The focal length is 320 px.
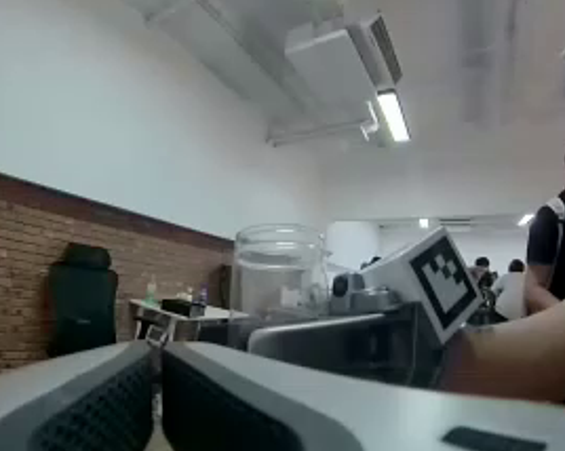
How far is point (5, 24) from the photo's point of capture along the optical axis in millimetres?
1114

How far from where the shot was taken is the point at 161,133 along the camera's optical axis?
7.486 feet

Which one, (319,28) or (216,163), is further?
(216,163)

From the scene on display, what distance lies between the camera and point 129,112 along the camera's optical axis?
1.991 m

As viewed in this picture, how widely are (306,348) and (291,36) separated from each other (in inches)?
103.37

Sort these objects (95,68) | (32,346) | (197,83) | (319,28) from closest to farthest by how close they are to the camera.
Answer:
(32,346)
(95,68)
(319,28)
(197,83)

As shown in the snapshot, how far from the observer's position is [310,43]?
222.5 centimetres

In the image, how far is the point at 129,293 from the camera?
7.181 ft

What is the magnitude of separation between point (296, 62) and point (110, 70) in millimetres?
1435

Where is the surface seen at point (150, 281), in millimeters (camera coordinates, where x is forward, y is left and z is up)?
(2379, 1018, -468)

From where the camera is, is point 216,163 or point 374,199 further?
point 374,199

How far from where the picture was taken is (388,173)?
4.865 meters

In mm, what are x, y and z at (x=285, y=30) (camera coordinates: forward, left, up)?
(2671, -128, 1740)

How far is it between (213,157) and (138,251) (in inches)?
45.81

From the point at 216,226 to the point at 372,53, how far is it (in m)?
1.963

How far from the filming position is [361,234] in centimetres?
538.8

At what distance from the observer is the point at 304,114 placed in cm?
382.8

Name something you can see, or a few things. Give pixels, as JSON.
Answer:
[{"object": "cup", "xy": [277, 272]}]
